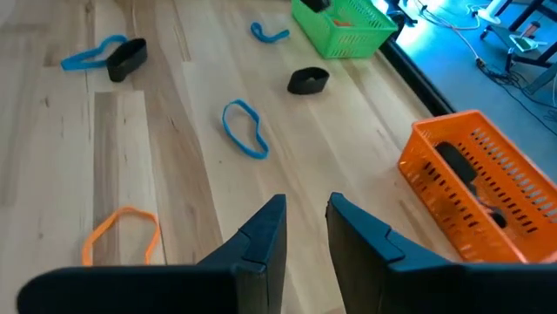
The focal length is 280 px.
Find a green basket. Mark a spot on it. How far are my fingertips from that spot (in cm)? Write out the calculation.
Where the fingertips would meet: at (311, 205), depth ≈ 10.9 cm
Green basket: at (341, 42), depth ≈ 38.9 cm
Forward = object depth - fingertip depth = 38.9 - 10.9 = 28.0 cm
Right of the fingertips ≈ 6.9 cm
Down from the fingertips ≈ -17.6 cm
Straight-line distance = √(forward² + right² + down²) = √(28.0² + 6.9² + (-17.6)²) = 33.8 cm
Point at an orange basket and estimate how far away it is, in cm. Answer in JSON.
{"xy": [517, 188], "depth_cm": 29.5}
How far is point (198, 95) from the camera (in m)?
0.307
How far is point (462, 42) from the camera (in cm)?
268.3
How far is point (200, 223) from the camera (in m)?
0.225
